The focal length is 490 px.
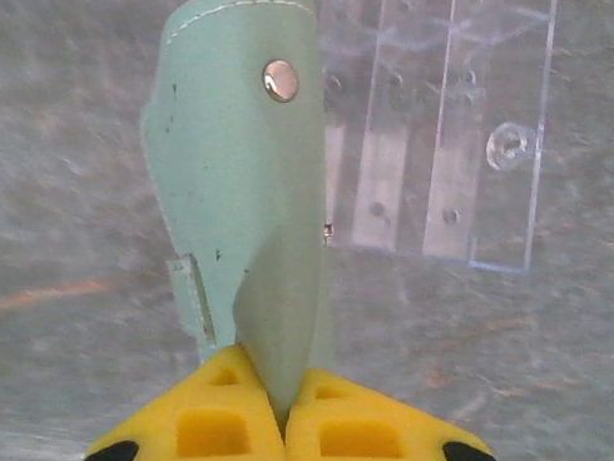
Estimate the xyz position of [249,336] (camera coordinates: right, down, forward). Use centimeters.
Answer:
(-1.0, 1.8, 8.6)

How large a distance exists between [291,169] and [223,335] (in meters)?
0.038

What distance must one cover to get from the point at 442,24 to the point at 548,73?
74mm

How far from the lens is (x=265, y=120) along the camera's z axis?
0.079 metres

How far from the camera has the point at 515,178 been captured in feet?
0.964

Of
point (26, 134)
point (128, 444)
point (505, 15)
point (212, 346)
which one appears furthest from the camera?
point (505, 15)

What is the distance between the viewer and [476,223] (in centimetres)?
28.9

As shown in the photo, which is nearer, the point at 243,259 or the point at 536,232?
the point at 243,259

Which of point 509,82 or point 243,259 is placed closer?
point 243,259

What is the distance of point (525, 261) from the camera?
0.967 feet

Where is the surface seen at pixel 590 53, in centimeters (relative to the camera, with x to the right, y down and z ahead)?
(17.8, -11.1, 30.5)

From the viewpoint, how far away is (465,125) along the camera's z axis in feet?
0.942

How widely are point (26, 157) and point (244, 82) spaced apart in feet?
0.675

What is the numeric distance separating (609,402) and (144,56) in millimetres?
336

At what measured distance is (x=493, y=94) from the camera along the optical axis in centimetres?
29.1

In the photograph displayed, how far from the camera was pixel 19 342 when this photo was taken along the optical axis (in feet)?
0.776

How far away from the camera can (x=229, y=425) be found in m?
0.073

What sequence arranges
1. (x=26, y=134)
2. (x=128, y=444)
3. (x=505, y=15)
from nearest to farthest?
(x=128, y=444) < (x=26, y=134) < (x=505, y=15)

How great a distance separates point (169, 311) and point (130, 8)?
0.160 meters

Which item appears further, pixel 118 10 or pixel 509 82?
pixel 509 82

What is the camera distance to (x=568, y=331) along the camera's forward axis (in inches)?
11.84

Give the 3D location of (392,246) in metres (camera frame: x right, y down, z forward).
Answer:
(0.048, 0.009, 0.278)

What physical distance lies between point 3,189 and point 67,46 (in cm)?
7.9
